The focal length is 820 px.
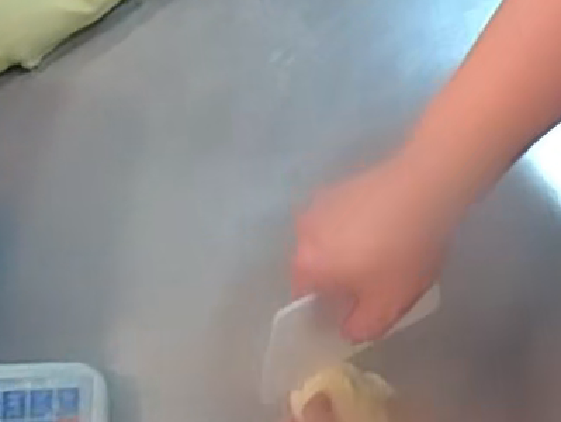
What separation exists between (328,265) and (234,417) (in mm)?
213

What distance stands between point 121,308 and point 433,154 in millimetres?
286

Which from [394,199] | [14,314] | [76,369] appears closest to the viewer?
[394,199]

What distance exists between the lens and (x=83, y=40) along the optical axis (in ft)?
2.029

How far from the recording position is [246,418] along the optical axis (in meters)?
0.611

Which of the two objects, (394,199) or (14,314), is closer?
(394,199)

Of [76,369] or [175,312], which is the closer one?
[76,369]

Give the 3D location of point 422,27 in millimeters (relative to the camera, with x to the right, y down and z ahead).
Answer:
(110, -142, 625)

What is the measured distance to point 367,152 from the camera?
0.614m

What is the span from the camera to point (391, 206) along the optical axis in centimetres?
41.9

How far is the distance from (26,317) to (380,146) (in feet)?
0.920

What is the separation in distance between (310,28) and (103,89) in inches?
6.42

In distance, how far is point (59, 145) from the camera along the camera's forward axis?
1.975ft

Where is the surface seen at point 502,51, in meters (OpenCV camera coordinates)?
(0.104, -0.075, 0.378)

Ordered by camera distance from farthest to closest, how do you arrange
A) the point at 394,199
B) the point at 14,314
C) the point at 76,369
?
the point at 14,314
the point at 76,369
the point at 394,199

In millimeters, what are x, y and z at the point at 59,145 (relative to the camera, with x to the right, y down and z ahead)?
(-161, -48, 602)

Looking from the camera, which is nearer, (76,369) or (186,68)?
(76,369)

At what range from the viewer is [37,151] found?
1.964 feet

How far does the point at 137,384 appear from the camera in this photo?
1.930ft

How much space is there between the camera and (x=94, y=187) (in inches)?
23.70

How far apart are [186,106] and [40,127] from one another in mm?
107

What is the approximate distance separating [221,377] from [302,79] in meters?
0.228

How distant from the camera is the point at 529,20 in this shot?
369mm
